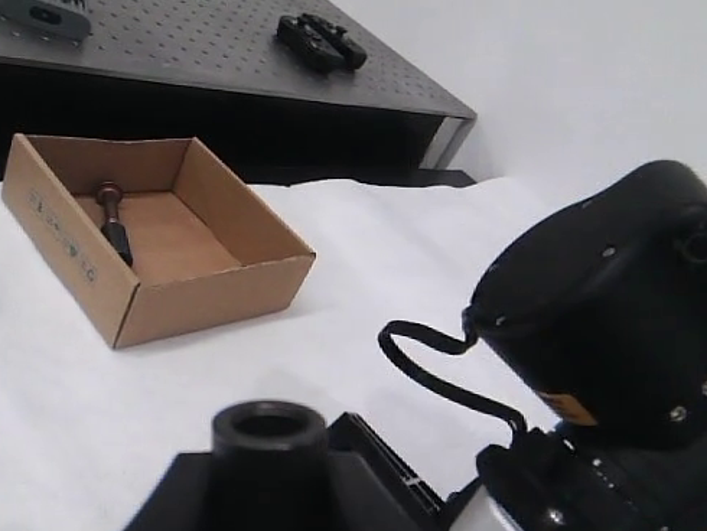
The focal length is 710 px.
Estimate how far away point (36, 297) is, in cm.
41.4
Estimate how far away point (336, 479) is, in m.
0.10
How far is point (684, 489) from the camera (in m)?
0.21
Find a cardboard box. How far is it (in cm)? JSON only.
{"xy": [173, 179], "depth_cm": 55.5}
